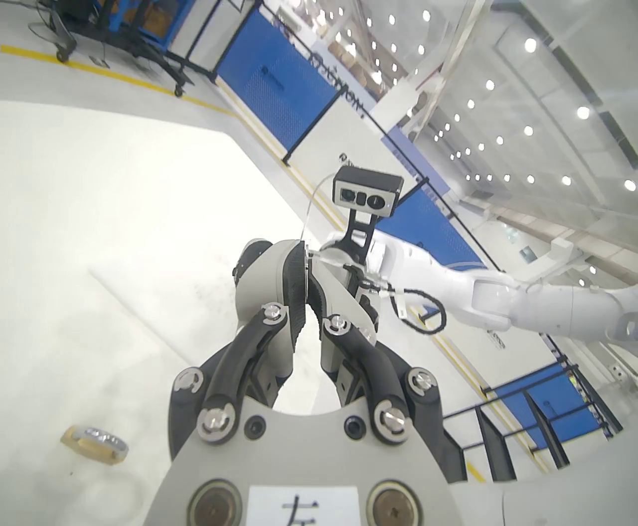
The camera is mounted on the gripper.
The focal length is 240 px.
> Report the depth value at the padlock at column 95, row 443.
~0.153 m
> What's nearer the camera in this picture, the spot at pixel column 187, row 331 or the spot at pixel column 528, row 400?
the spot at pixel column 187, row 331
> What distance separates the spot at pixel column 352, row 377 from the camera?
~0.080 m
> Can you see whether the spot at pixel column 61, row 362 or the spot at pixel column 130, row 377 is farther from the camera?
the spot at pixel column 130, row 377
